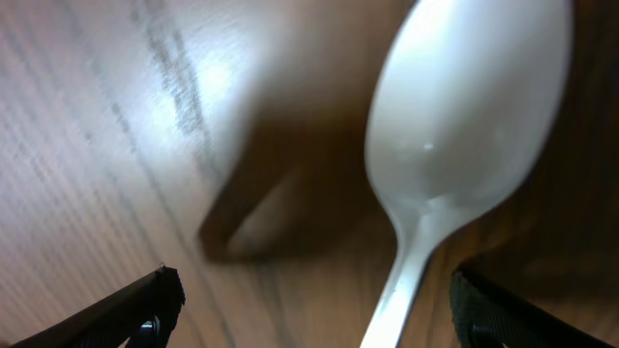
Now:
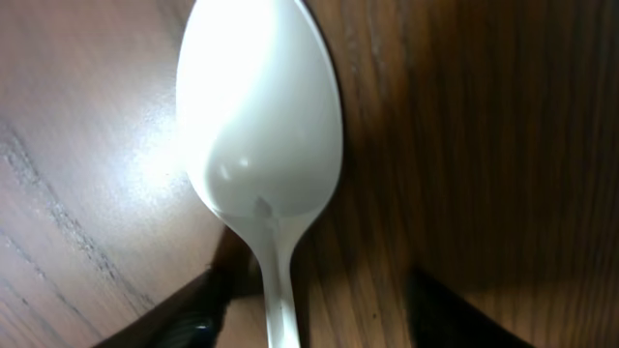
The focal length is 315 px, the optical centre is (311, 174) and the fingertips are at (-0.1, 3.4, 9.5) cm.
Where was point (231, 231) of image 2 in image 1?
[381, 208]
